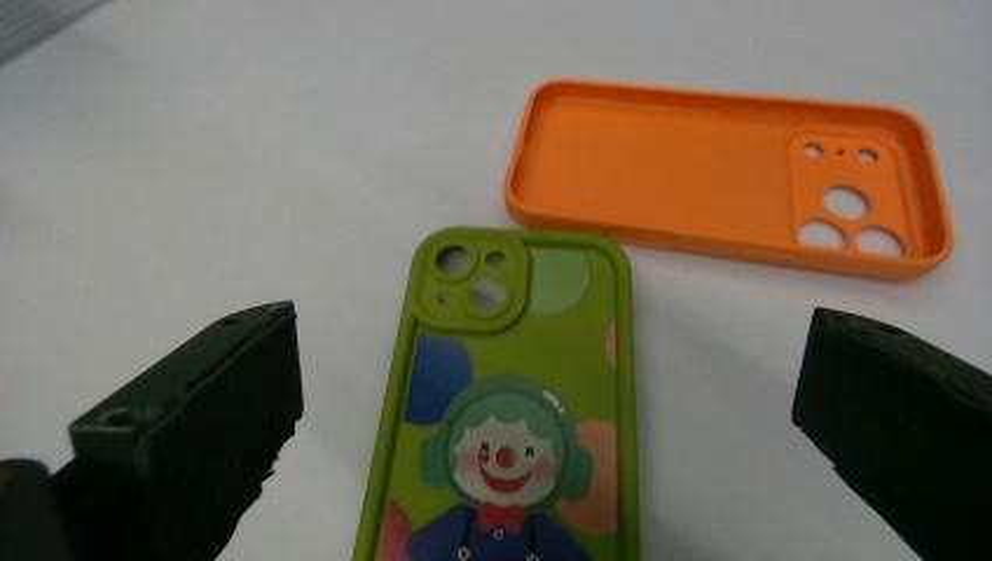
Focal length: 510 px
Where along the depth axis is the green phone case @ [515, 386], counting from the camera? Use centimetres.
About 15.5 cm.
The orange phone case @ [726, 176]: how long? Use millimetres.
Maybe 156 mm.
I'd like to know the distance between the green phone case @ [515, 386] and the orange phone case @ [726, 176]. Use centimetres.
Estimated: 12.0 cm.
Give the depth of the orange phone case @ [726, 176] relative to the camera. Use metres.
The orange phone case @ [726, 176] sits about 0.199 m away.
